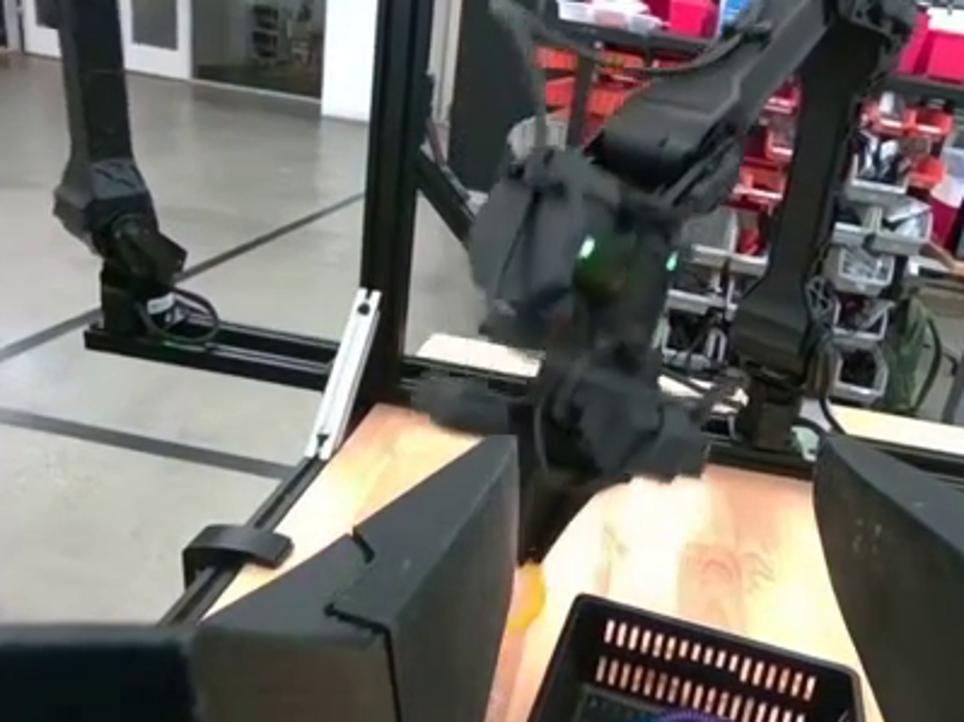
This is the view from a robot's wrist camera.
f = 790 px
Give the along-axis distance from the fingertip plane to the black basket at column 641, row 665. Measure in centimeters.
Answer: 24.9cm
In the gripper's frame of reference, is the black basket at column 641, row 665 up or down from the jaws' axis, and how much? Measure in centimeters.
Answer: down: 27.3cm
